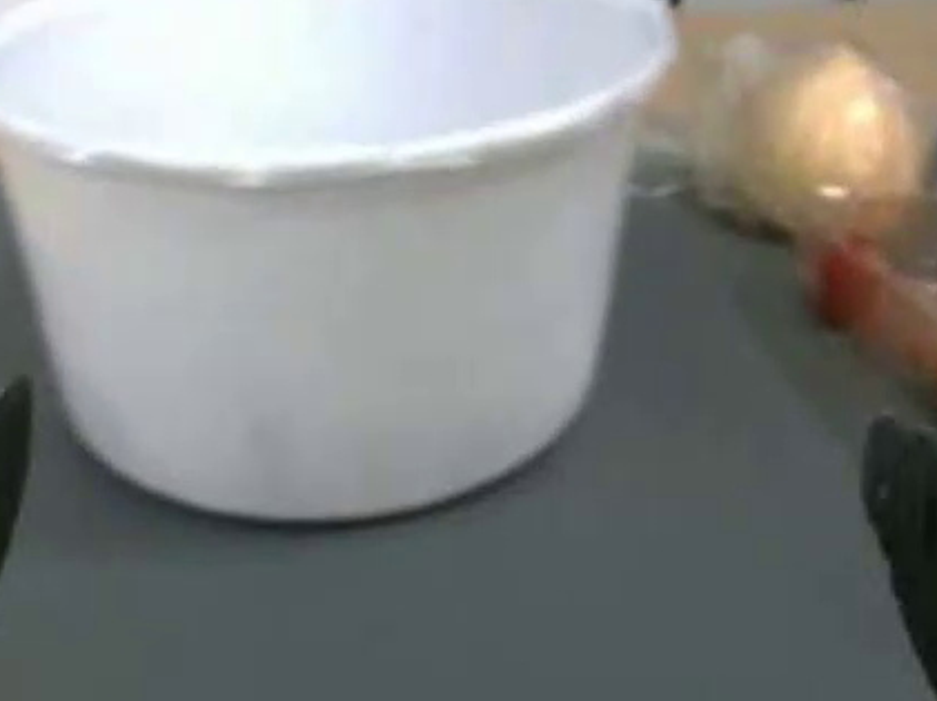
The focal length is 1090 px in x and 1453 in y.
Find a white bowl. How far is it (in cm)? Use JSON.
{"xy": [319, 181], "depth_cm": 26.9}
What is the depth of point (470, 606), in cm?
29.2
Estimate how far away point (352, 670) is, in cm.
27.5
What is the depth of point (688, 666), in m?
0.271
